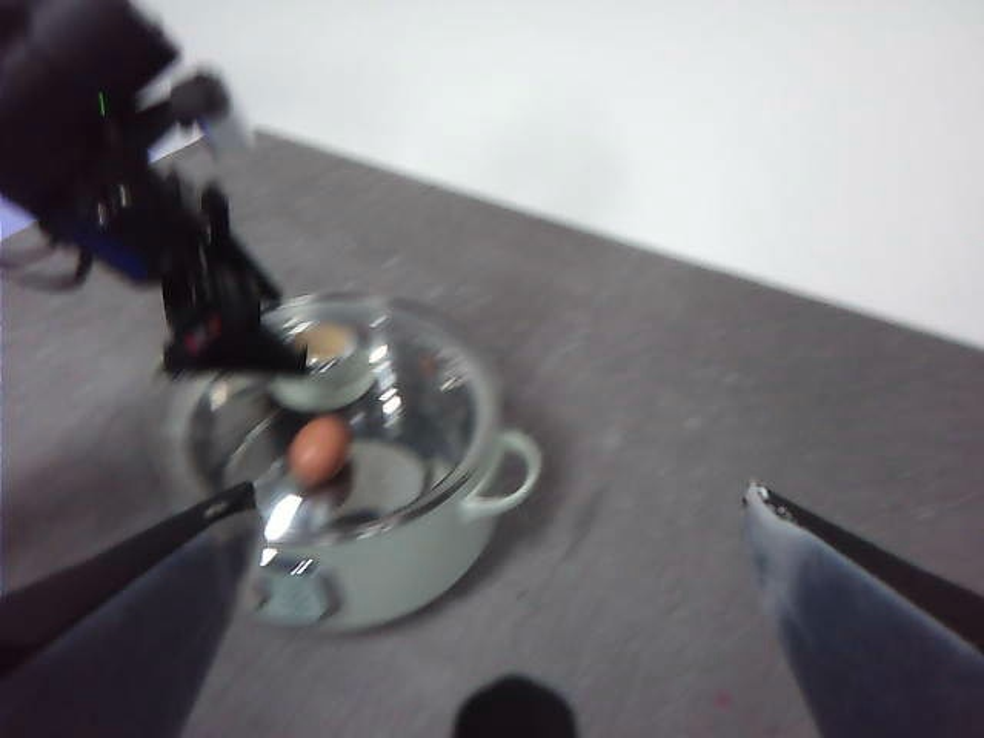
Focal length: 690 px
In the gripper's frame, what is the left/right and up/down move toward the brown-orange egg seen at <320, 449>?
Left by 142 mm, down by 184 mm.
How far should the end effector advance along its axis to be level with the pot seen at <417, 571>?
271 mm.
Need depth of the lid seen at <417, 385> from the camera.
567 mm.
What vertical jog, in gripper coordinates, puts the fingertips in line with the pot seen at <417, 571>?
Down by 225 mm.
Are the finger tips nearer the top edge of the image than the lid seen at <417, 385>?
No.
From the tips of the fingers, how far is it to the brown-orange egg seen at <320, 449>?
433 mm.
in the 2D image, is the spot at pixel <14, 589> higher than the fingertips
No.
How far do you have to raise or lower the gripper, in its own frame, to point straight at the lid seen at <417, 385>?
Down by 147 mm.
